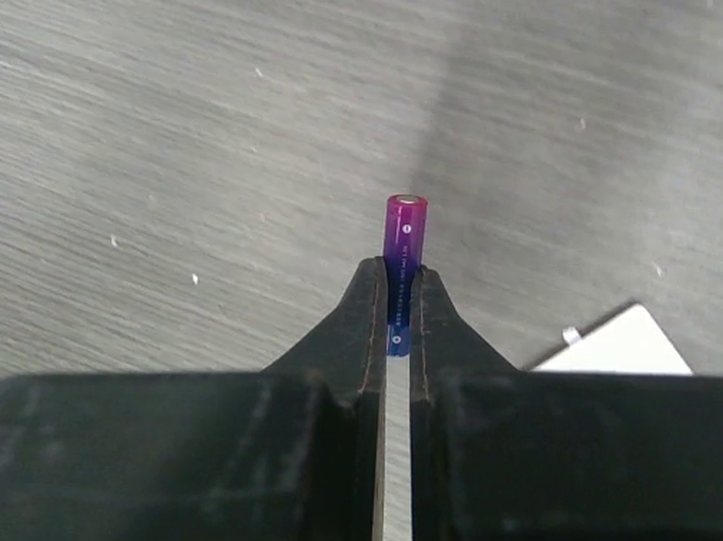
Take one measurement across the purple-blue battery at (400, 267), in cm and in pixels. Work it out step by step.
Real size ≈ 4.3 cm
Edges: (392, 355), (408, 194)
Size in the image = √((408 - 392)² + (355 - 194)²) = 162 px
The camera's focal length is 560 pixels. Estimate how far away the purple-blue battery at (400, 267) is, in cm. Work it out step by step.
Distance = focal length · real size / size in the image = 560 · 4.3 / 162 = 14.9 cm
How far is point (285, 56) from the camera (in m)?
0.184
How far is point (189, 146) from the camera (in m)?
0.195
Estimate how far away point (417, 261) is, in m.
0.145
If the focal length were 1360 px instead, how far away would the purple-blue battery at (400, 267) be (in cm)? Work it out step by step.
Distance = focal length · real size / size in the image = 1360 · 4.3 / 162 = 36.1 cm
